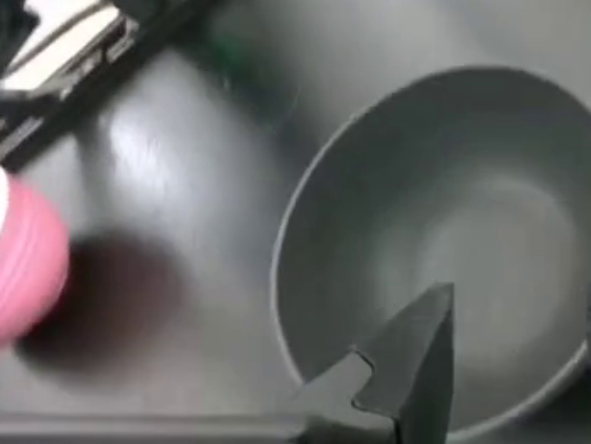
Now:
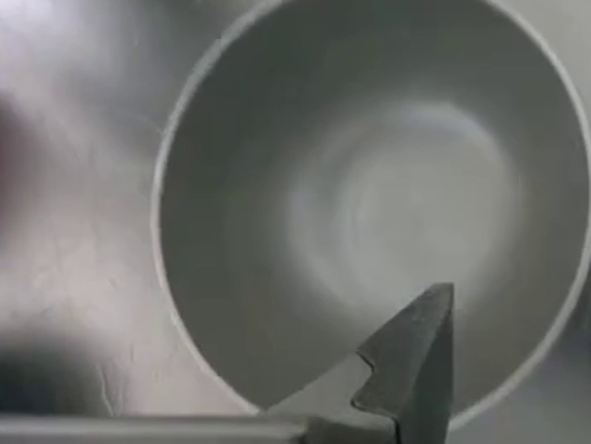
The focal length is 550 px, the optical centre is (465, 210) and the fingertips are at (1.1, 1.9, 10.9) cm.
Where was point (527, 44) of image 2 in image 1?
[577, 110]
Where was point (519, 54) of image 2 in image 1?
[571, 121]
